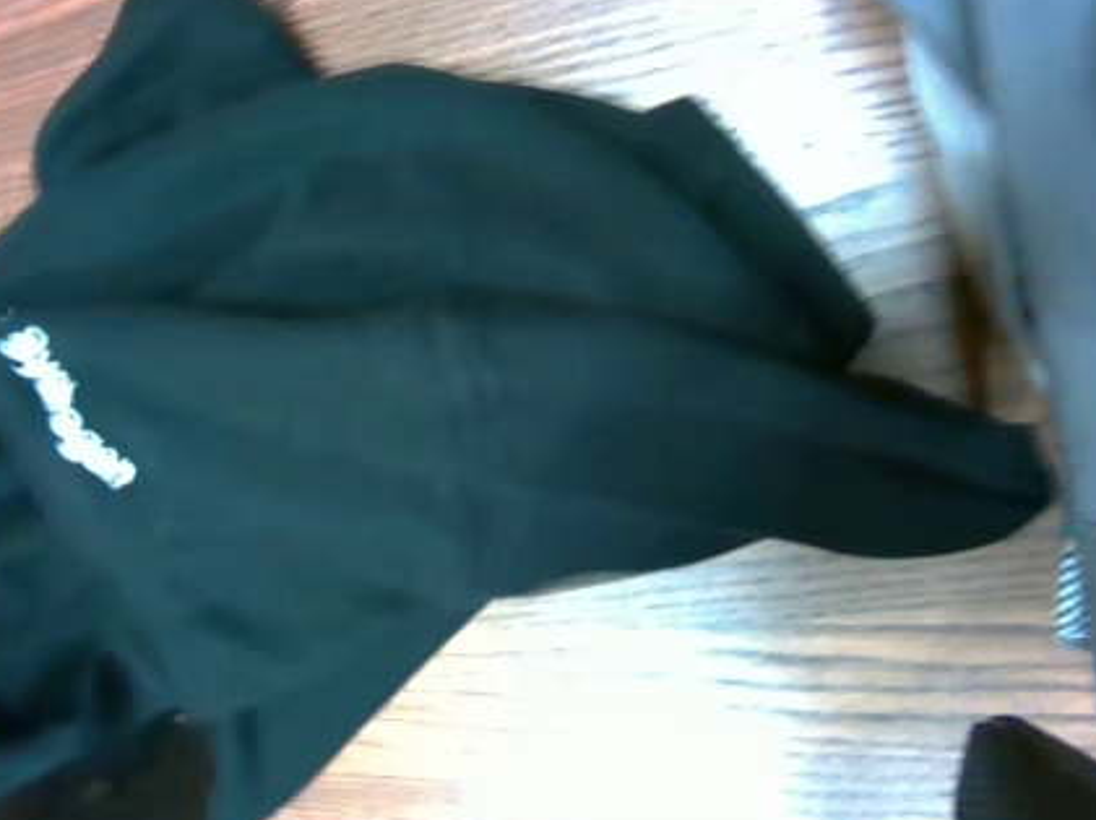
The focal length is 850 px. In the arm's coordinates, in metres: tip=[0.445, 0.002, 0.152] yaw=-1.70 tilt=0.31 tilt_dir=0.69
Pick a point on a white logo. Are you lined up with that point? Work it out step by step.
White logo: at (22, 347)
Where the gripper would land: (704, 469)
Gap right in the image ≈ -0.191 m
Gap up in the image ≈ 0.032 m
Image right, in the arm's axes = (cos(yaw), sin(yaw)) = (cos(-1.70), sin(-1.70)) = (-0.129, -0.992)
Image up, in the arm's axes = (-sin(yaw), cos(yaw)) = (0.992, -0.129)
Move = gap right × image right + gap up × image up = -0.191 × (-0.129, -0.992) + 0.032 × (0.992, -0.129) = (0.056, 0.185) m
Goal = tip + move = (0.445, 0.002) + (0.056, 0.185) = (0.501, 0.187) m
Length of the move = √(0.056² + 0.185²) = 0.193 m
Lined up (within 0.02 m)? 0.193 ≥ 0.02, so no
